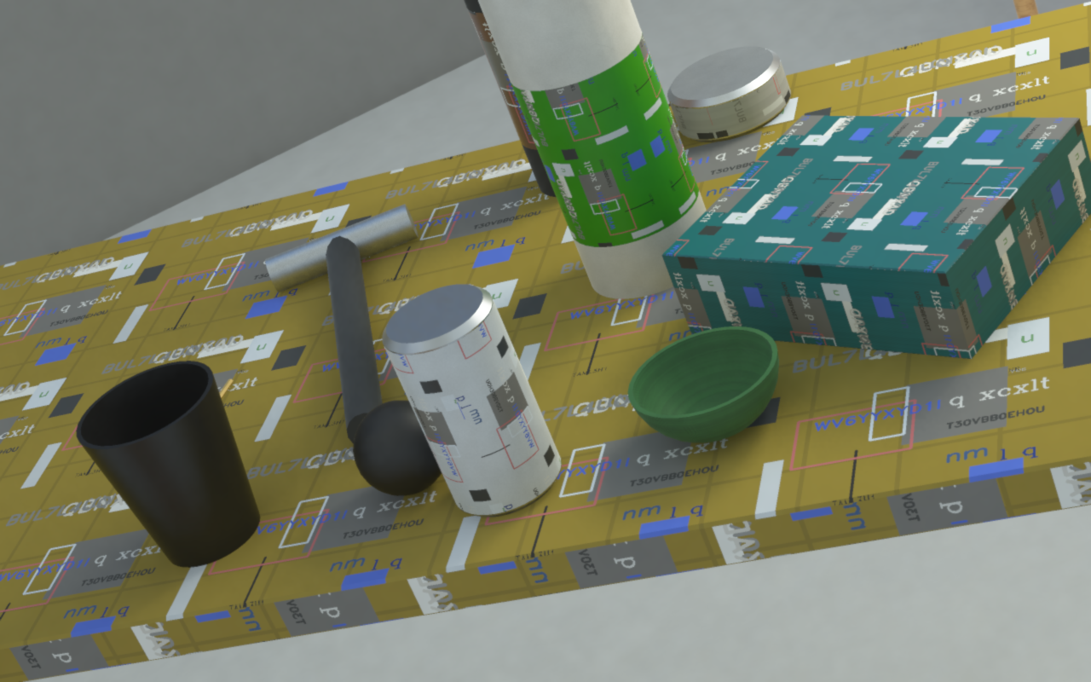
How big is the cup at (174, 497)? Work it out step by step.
Real size ≈ 12.3 cm
Opposite edges: (134, 375), (198, 566)
Size in pixels = sqrt((198 - 134)^2 + (566 - 375)^2) = 201 px
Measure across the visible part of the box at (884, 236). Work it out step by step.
Real size ≈ 22.9 cm
Opposite edges: (682, 235), (1070, 238)
Size in pixels = sqrt((1070 - 682)^2 + (238 - 235)^2) = 388 px
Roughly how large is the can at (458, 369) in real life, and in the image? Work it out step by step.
Real size ≈ 13.4 cm
Opposite edges: (425, 292), (518, 509)
Size in pixels = sqrt((518 - 425)^2 + (509 - 292)^2) = 236 px
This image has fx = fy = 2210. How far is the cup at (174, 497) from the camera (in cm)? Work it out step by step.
Distance from the camera = focal length * real size / size in pixels = 2210 * 12.3 / 201 = 135.2 cm
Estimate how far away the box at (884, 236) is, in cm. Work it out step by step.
Distance from the camera = focal length * real size / size in pixels = 2210 * 22.9 / 388 = 130.4 cm
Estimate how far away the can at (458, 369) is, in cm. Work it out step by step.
Distance from the camera = focal length * real size / size in pixels = 2210 * 13.4 / 236 = 125.5 cm
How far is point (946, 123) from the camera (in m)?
1.348
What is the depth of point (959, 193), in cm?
126.8
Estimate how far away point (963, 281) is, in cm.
121.5
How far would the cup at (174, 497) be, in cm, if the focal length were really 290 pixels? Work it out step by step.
Distance from the camera = focal length * real size / size in pixels = 290 * 12.3 / 201 = 17.7 cm
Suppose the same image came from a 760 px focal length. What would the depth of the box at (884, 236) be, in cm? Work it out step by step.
Distance from the camera = focal length * real size / size in pixels = 760 * 22.9 / 388 = 44.9 cm
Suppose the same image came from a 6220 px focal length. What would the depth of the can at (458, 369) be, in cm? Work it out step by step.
Distance from the camera = focal length * real size / size in pixels = 6220 * 13.4 / 236 = 353.2 cm
